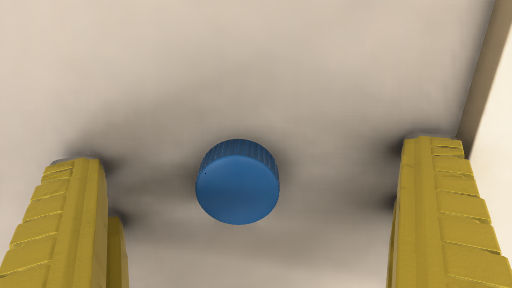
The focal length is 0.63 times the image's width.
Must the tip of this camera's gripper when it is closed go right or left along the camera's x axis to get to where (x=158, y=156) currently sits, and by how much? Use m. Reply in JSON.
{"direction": "left", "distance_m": 0.040}

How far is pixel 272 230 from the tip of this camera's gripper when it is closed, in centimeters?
2.8

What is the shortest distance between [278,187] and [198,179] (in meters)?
0.031

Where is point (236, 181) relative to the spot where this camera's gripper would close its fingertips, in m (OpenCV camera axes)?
(-0.006, -0.004, -0.018)

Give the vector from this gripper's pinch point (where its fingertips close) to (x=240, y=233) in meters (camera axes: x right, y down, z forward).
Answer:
(-0.006, 0.025, 0.014)

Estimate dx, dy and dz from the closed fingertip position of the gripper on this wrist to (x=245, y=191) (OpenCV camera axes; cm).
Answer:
(-0.3, 0.0, -1.6)

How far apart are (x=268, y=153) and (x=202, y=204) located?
0.034 metres

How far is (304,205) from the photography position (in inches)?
5.97

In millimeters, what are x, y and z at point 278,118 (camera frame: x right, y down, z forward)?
(9, -10, 132)

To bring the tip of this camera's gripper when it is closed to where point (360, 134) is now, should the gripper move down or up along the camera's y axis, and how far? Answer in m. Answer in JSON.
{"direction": "up", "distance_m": 0.023}

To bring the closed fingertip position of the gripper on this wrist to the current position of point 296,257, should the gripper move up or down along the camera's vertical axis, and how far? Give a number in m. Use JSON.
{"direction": "down", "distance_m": 0.039}

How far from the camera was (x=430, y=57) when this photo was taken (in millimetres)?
121

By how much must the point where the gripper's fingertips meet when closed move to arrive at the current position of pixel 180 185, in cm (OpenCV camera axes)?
(-3.2, 0.0, 0.1)

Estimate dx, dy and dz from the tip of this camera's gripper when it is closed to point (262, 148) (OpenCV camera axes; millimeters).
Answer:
(4, -17, -11)

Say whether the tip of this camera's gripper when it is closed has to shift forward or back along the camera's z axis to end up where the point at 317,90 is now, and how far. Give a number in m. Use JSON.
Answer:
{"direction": "back", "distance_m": 0.019}

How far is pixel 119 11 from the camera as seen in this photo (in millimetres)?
114

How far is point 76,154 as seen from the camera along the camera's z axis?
140mm

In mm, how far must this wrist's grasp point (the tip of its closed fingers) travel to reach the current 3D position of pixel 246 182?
18

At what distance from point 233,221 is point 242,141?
3.4 centimetres

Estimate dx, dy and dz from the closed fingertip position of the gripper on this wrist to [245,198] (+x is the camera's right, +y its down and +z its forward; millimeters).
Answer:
(-3, 3, -14)
